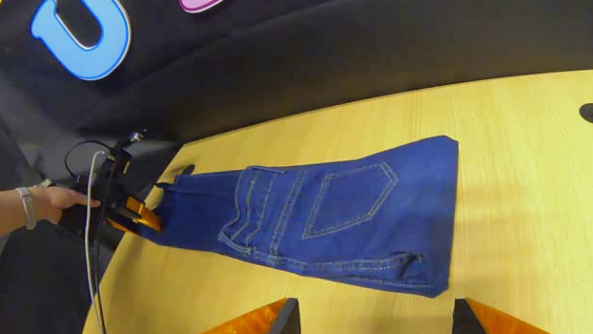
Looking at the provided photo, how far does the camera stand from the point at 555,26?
30.0 centimetres

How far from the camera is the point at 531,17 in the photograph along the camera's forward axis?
1.009ft

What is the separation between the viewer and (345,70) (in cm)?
49.8

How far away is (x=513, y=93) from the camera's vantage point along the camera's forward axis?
0.39 metres

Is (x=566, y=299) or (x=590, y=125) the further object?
(x=590, y=125)

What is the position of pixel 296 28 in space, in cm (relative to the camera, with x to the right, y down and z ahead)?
(-1.1, -24.7, 43.8)

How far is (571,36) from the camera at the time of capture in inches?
11.79

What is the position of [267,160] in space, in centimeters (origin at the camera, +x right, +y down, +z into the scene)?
(-5.7, -1.4, 58.7)

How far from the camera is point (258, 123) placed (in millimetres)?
715

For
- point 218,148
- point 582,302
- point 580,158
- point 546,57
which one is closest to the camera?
point 582,302

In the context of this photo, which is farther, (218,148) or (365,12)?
(218,148)

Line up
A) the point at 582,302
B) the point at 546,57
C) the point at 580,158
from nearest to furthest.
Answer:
1. the point at 582,302
2. the point at 580,158
3. the point at 546,57

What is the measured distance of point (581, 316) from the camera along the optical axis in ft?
0.50

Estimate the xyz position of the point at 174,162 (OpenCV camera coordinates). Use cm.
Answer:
(-35.1, -1.6, 82.7)

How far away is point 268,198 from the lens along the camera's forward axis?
43.0 centimetres

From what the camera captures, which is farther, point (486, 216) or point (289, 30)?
point (289, 30)

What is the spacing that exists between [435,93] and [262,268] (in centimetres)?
43.2

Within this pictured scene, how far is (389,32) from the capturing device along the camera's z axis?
413mm

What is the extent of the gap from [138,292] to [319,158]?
47.2 centimetres

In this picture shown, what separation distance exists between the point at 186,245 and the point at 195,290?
104 mm

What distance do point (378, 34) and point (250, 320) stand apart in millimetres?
453

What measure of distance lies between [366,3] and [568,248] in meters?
0.44

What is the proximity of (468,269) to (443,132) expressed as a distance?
0.24 meters
